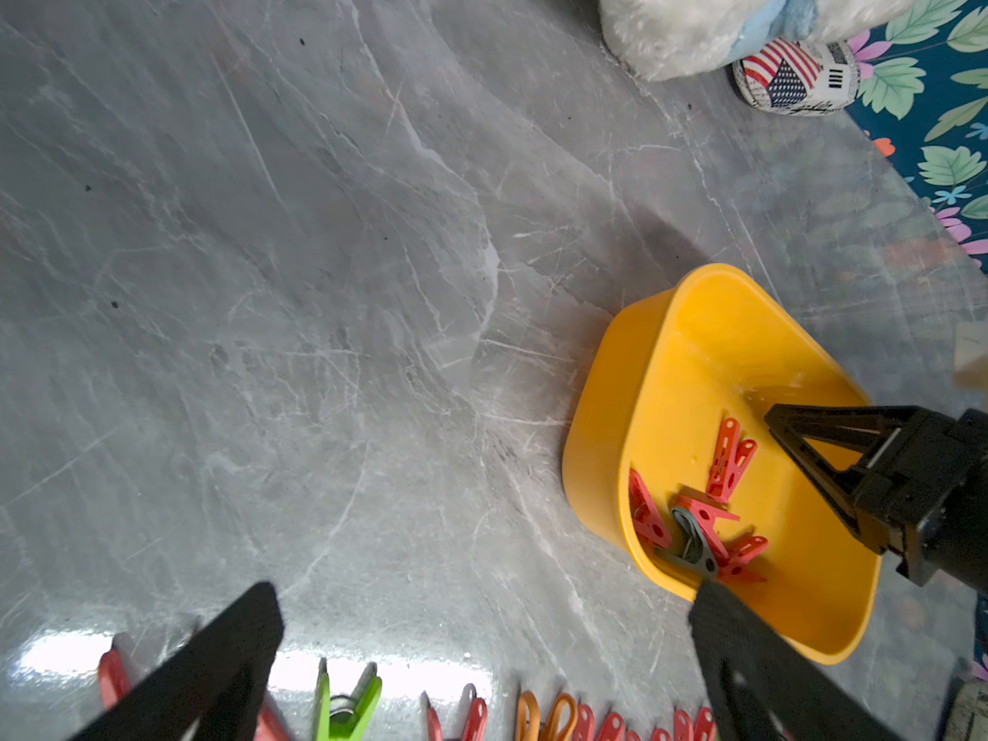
From the camera's view, the hand is located, with respect to the red clothespin at (729, 450), on the left.
To be in the horizontal centre of the wrist-camera image, the yellow storage box at (650, 349) would need to be nudged to the left.
In terms of distance from the viewer, the yellow storage box at (650, 349) is, compared with the red clothespin at (729, 450), closer.
